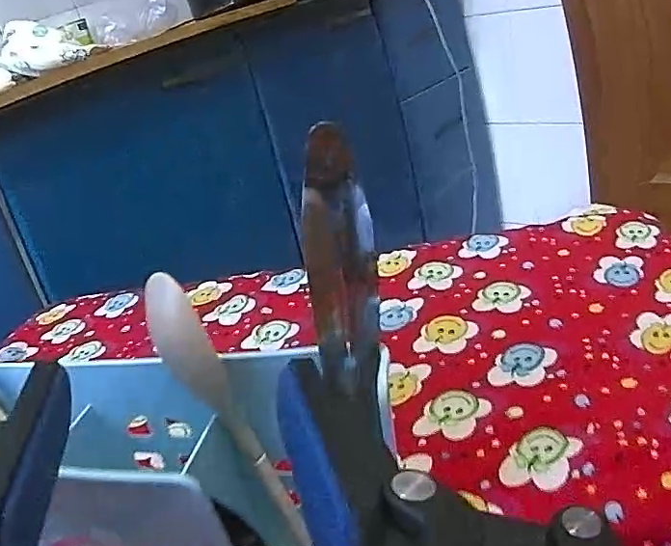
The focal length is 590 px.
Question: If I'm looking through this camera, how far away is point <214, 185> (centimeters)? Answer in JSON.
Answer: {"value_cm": 92.6}

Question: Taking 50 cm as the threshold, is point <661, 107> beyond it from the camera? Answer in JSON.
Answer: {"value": true}

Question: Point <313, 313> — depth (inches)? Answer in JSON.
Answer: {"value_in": 7.4}

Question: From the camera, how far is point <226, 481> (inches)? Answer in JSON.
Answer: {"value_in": 8.0}

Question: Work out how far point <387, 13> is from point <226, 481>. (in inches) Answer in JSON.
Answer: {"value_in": 46.5}

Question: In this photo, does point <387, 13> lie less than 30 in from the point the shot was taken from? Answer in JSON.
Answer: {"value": false}

